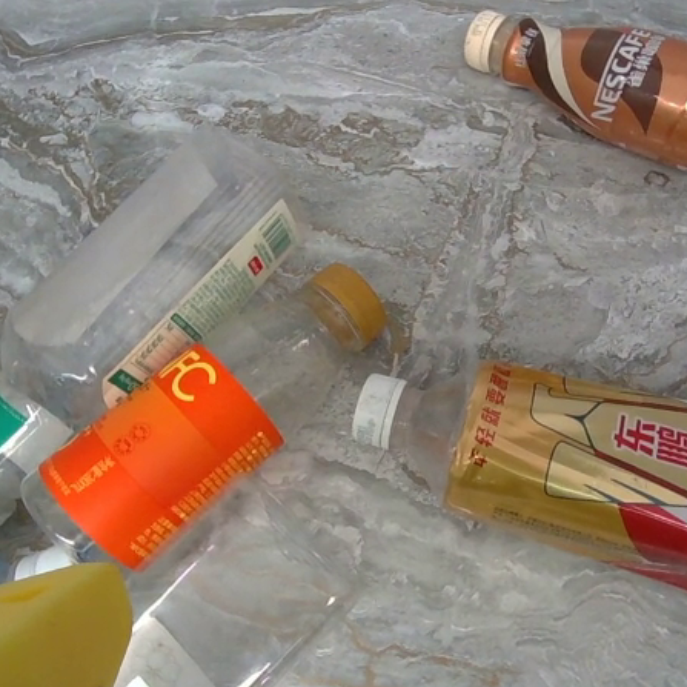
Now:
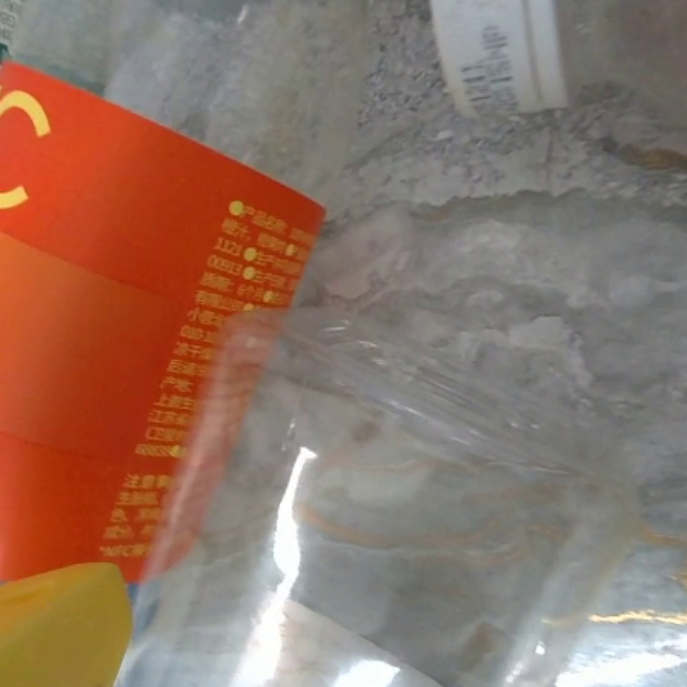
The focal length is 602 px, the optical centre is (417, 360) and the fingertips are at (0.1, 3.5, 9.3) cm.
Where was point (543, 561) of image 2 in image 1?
[303, 641]
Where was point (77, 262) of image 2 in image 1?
[200, 431]
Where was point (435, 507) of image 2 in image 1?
[264, 600]
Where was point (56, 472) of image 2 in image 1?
[140, 502]
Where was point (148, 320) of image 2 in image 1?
[208, 460]
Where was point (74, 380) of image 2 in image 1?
[170, 470]
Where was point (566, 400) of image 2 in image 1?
[346, 566]
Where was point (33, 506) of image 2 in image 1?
[123, 512]
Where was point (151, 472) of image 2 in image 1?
[169, 519]
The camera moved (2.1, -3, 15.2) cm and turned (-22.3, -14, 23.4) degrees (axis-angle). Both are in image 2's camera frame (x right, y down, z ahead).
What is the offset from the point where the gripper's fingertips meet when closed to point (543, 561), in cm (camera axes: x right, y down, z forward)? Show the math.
In image 1: (303, 641)
Lens distortion: small
Without the rotation = (303, 641) rotated by (22.3, 14, -23.4) degrees = (517, 385)
Parallax in y = 385 - 561 = -176 px
Pixels from centre = 385 - 360 = 25 px
Depth = (focal length * move down - pixels from centre * move ahead) / parallax = (602 * (-3) - 25 * 15.2) / (-176) = (-1806 - 380) / (-176) = -2186 / (-176) = 12.4 cm
Right of the camera = (x - centre x) * depth / focal length = (543 - 417) * 12.4 / 602 = 2.6 cm
Down from the camera = (y - centre y) * depth / focal length = (561 - 360) * 12.4 / 602 = 4.1 cm
Offset = (right, down, depth) - fingertips = (2.6, 4.1, 12.4) - (0.1, 3.5, 9.3) = (2.5, 0.6, 3.1) cm
Is that point where the fingertips would close? no
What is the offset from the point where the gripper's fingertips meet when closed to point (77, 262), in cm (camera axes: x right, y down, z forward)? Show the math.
In image 1: (200, 431)
Lens distortion: small
Without the rotation = (200, 431) rotated by (22.3, 14, -23.4) degrees = (349, 249)
Parallax in x = 349 - 77 = 272 px
Pixels from centre = 349 - 417 = -68 px
Depth = (focal length * move right - pixels from centre * move ahead) / parallax = (602 * 2.1 - (-68) * 15.2) / 272 = (1264.2 - (-1033.6)) / 272 = 2297.8 / 272 = 8.4 cm
Right of the camera = (x - centre x) * depth / focal length = (77 - 417) * 8.4 / 602 = -4.7 cm
Down from the camera = (y - centre y) * depth / focal length = (262 - 360) * 8.4 / 602 = -1.4 cm
Offset = (right, down, depth) - fingertips = (-4.7, -1.4, 8.4) - (0.1, 3.5, 9.3) = (-4.8, -4.9, -0.9) cm
Is that point where the fingertips would close? no
